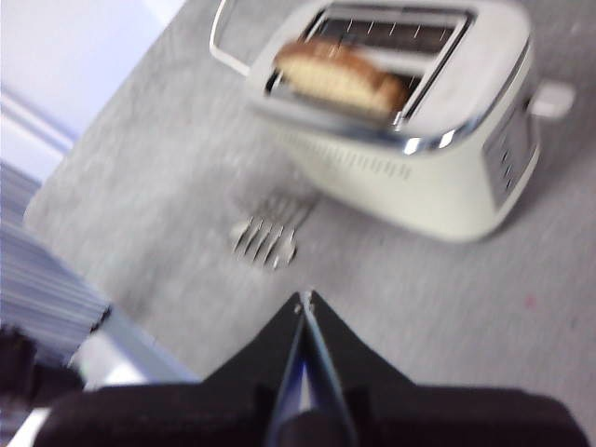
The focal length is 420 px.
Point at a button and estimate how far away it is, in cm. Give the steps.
Position in the image: (549, 99)
Edges: (535, 93), (570, 107)
Apparent size = sqrt((570 - 535)^2 + (107 - 93)^2) = 38 px
Physical size ≈ 2.7 cm
Depth = focal length * physical size / apparent size = 420 * 2.7 / 38 = 29.8 cm
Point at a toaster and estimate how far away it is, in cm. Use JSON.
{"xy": [438, 178], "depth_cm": 31.9}
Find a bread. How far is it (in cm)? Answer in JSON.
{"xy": [340, 79], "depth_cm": 31.6}
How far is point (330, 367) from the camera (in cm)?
8.6
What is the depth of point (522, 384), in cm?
35.5
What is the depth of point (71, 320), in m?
1.573
